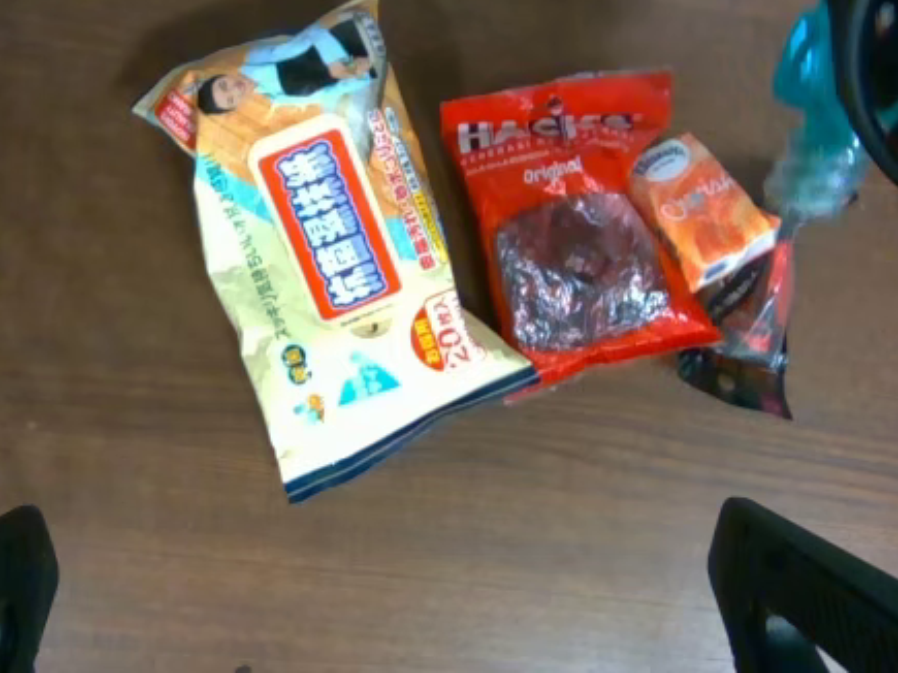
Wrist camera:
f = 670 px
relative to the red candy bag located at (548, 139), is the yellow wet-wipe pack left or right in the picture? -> Left.
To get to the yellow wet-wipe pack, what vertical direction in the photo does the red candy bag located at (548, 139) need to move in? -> Down.
